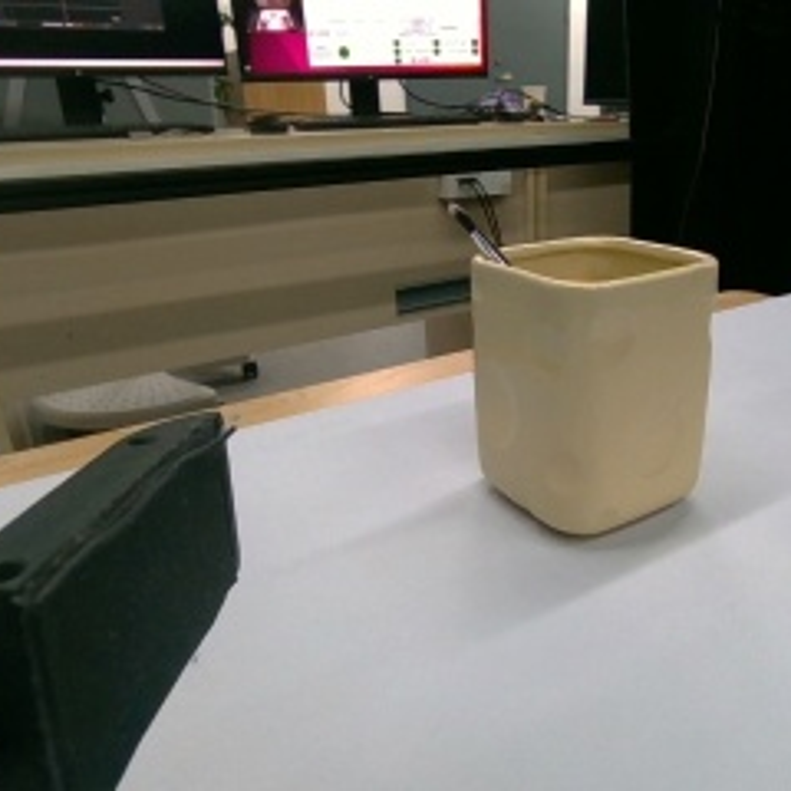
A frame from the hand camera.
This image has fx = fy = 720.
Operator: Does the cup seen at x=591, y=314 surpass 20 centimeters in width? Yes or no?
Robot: No.
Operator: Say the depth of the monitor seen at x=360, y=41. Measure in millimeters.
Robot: Its depth is about 1675 millimeters.
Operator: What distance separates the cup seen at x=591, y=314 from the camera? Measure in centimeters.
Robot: 25.6 centimeters, roughly.
